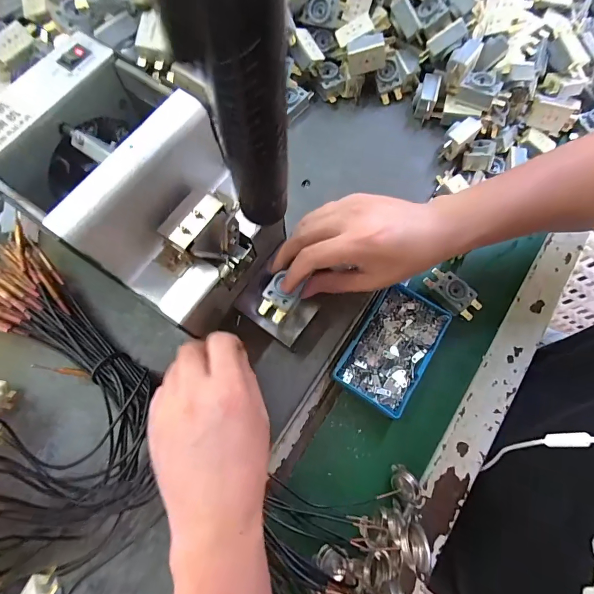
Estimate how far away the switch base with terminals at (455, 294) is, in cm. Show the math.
Edges: (425, 276), (472, 319)
Real size ≈ 6.4 cm
Apparent size = √((472 - 425)² + (319 - 276)²) = 64 px
Focal length ≈ 360 px
Distance = focal length × real size / apparent size = 360 × 6.4 / 64 = 36.0 cm
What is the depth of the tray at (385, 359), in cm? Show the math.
Edges: (422, 296), (363, 399)
Real size ≈ 11.5 cm
Apparent size = √((422 - 363)² + (399 - 296)²) = 119 px
Distance = focal length × real size / apparent size = 360 × 11.5 / 119 = 34.8 cm
